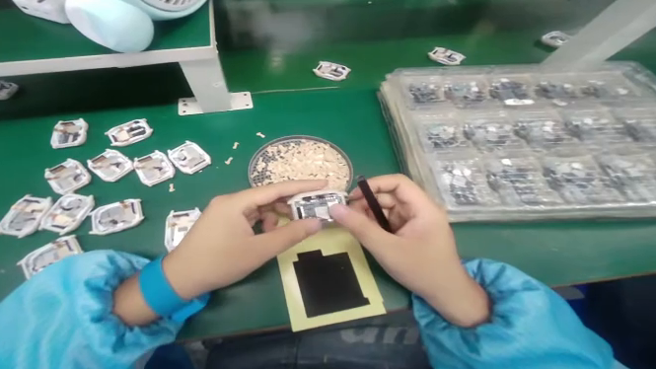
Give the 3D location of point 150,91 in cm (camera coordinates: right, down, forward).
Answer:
(-28.0, -18.8, 42.4)

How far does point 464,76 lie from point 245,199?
332 millimetres

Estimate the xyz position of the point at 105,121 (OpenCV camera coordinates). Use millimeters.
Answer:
(-304, -107, 371)

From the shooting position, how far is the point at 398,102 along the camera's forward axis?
36.2 cm

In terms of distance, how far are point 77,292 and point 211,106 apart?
0.27 metres

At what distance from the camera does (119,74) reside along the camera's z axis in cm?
41.6

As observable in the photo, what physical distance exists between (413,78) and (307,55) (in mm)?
472

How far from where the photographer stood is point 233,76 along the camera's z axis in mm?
736

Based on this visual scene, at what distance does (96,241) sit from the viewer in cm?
31.2

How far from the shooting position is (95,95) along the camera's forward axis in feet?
1.32

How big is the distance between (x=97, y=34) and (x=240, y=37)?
0.55 metres

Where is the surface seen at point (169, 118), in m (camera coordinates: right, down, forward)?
(-0.225, -0.120, 0.397)

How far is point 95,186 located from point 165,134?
11.0 centimetres

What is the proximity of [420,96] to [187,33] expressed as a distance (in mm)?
283

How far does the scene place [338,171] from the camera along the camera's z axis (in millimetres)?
361

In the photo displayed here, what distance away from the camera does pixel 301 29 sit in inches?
25.84

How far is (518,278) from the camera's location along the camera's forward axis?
29.8cm

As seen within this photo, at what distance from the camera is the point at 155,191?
33.8cm
